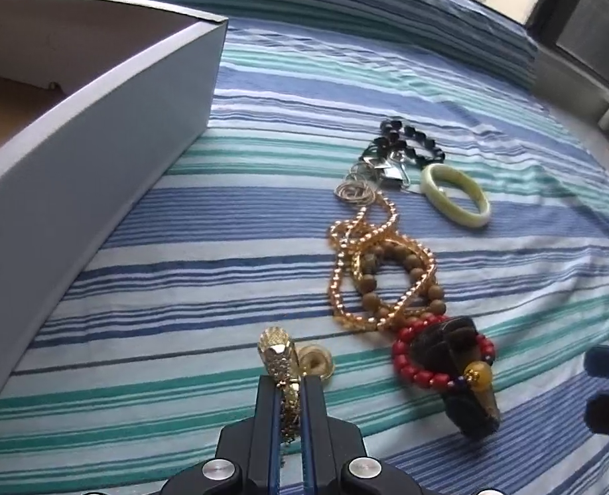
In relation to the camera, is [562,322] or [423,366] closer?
[423,366]

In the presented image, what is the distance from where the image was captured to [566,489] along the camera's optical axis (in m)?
0.20

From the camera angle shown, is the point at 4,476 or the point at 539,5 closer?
the point at 4,476

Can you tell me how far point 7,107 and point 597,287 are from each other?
0.62 metres

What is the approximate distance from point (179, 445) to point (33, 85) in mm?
360

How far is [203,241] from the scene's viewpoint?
25.3 cm

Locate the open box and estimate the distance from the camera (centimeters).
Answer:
(131, 123), 20.4 centimeters

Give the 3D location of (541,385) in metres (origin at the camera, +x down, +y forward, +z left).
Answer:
(0.099, 0.257, -0.179)

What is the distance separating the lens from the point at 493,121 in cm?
57.4

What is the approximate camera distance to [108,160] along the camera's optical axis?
19.7 centimetres

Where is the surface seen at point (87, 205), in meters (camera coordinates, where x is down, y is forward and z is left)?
(-0.024, 0.194, 0.113)

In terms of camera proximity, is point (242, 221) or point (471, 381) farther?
point (242, 221)

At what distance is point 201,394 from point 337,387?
0.240 feet

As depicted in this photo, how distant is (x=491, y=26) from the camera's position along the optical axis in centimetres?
72.2

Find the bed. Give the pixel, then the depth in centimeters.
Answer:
(489, 64), 77.3 centimeters

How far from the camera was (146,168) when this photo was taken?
0.826ft

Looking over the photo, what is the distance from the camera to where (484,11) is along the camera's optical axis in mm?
748

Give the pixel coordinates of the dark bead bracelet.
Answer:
[412,138]

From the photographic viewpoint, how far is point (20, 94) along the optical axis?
303mm

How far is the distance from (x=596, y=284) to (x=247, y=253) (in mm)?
383
